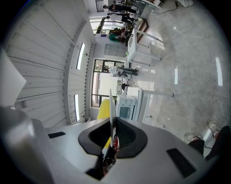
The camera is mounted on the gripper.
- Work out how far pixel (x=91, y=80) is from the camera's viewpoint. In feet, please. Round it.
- About 12 ft.
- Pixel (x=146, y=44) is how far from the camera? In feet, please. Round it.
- About 5 ft.
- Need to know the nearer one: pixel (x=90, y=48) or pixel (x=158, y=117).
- Pixel (x=158, y=117).
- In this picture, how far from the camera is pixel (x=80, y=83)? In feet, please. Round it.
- About 9 ft.
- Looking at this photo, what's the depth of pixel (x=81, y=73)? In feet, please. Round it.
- About 9 ft.
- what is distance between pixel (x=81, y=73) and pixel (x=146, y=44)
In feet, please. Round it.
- About 11 ft.
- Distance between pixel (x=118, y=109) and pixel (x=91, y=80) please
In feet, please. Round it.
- About 12 ft.
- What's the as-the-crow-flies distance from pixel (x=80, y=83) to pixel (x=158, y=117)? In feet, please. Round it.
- About 12 ft.
